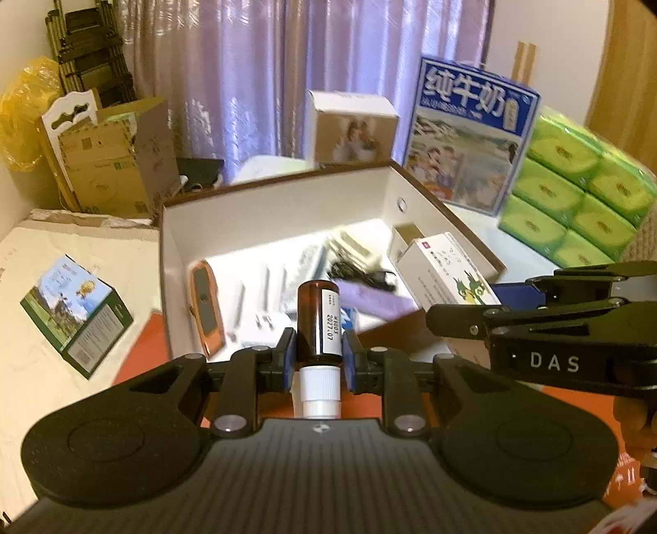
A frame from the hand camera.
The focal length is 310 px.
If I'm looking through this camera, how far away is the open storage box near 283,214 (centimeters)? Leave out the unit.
43.3

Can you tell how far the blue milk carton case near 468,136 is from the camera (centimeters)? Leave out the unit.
47.7

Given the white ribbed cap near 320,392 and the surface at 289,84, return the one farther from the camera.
surface at 289,84

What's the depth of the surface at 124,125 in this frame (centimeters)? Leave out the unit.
76.8

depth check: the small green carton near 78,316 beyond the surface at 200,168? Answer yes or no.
No

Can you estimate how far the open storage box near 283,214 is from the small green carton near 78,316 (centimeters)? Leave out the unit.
51.0

